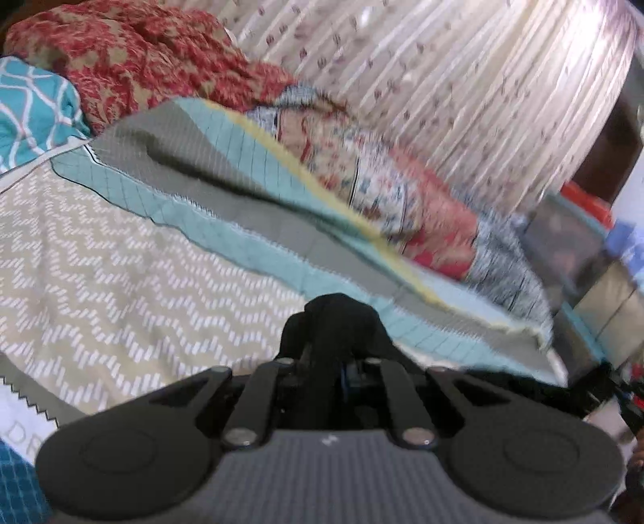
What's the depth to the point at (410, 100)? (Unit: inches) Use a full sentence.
From the lens, the point at (410, 100) is about 40.3 inches away.
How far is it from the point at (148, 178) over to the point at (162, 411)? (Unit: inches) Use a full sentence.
A straight line from the point at (148, 178) to the point at (162, 411) would be 17.6 inches long.
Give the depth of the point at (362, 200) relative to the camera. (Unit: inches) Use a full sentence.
The point at (362, 200) has a depth from the camera of 23.1 inches.
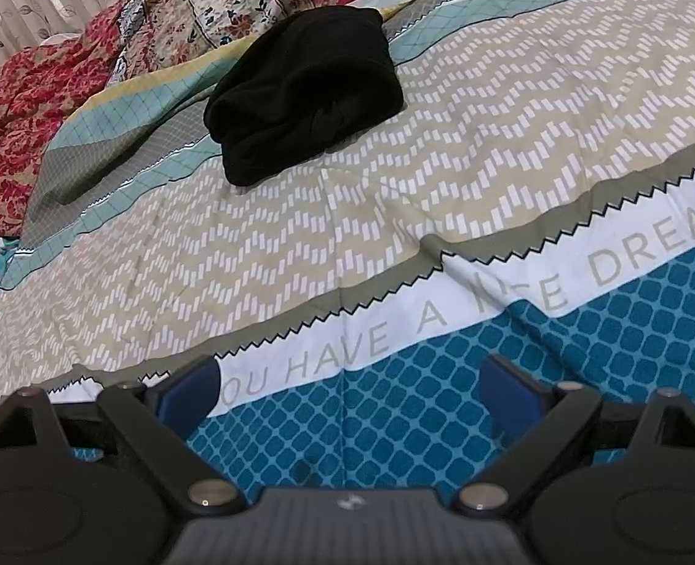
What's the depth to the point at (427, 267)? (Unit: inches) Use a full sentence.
From the lens, the point at (427, 267) is about 9.5 inches away.
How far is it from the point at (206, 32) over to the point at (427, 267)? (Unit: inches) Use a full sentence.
A straight line from the point at (206, 32) to the point at (427, 267) would be 23.2 inches long.
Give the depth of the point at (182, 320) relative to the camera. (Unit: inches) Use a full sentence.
The point at (182, 320) has a depth from the camera of 13.0 inches.
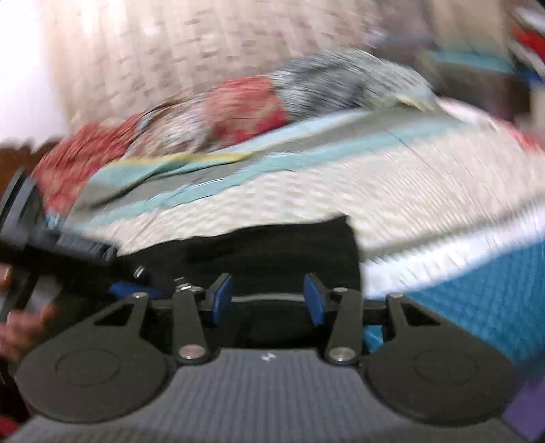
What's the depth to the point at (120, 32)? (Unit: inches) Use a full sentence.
From the lens, the point at (120, 32) is about 39.1 inches away.
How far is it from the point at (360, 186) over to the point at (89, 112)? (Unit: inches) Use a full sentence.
A straight line from the point at (360, 186) to the point at (89, 112) would be 65.3 inches long.
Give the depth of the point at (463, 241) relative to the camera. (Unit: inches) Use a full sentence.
The point at (463, 241) has a depth from the camera of 7.7 inches.
